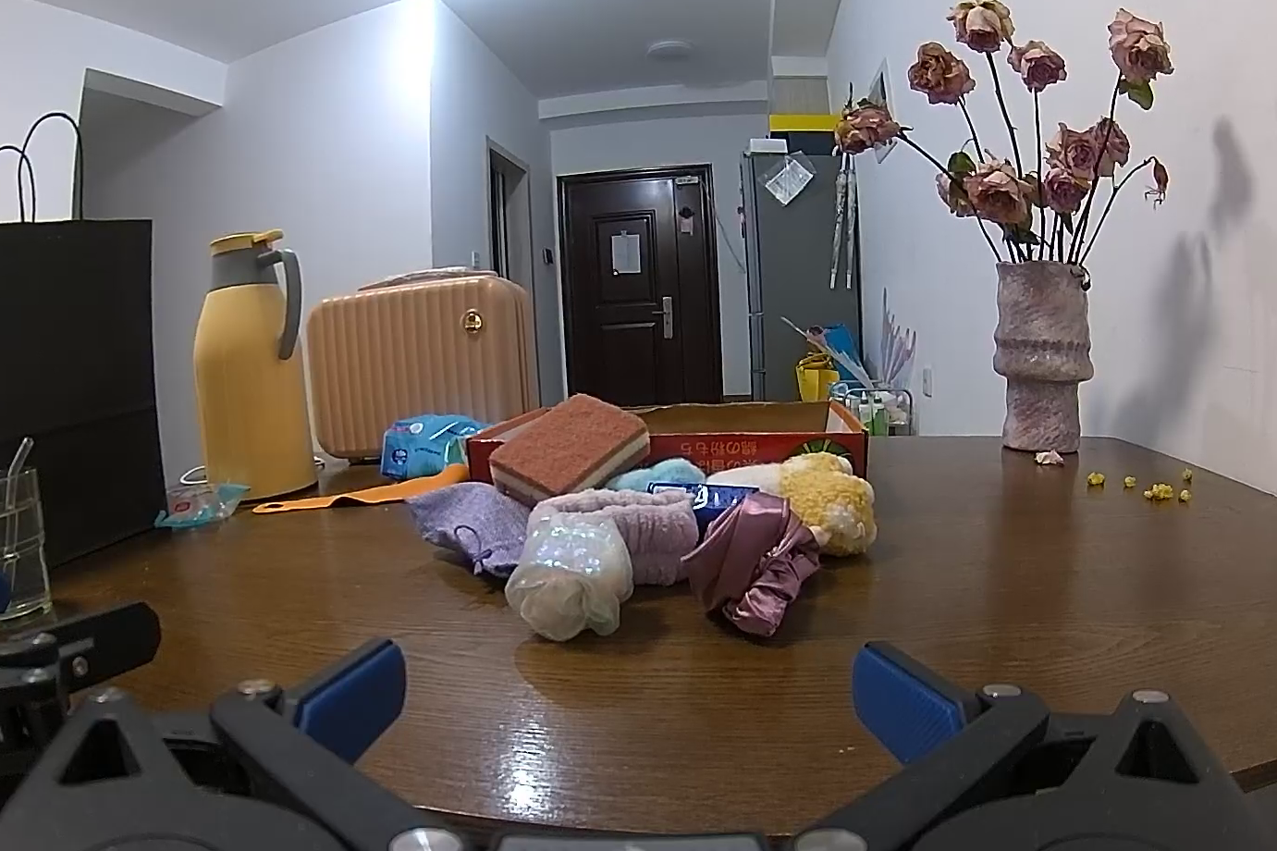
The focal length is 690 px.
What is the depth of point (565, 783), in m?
0.229
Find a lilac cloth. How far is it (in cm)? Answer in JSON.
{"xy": [755, 558], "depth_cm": 33.0}
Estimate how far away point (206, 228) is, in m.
3.075
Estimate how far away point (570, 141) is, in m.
4.835
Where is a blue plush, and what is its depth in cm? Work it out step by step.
Pixel: (678, 470)
Edge pixels: (607, 482), (700, 469)
Span in the image = √((700 - 607)² + (482 - 469)²) = 94 px
Physical span ≈ 6.7 cm
Distance from the camera = focal length × physical span / span in the image = 690 × 6.7 / 94 = 49.2 cm
